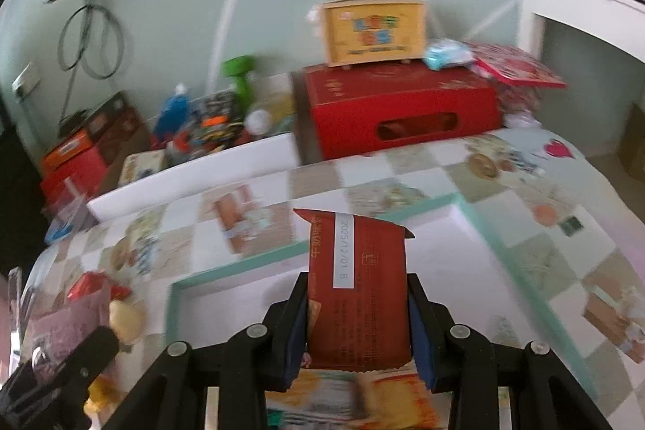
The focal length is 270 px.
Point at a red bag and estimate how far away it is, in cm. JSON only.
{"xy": [358, 322], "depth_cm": 9.6}
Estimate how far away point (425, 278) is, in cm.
22.5
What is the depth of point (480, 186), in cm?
29.4
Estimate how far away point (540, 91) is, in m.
0.49
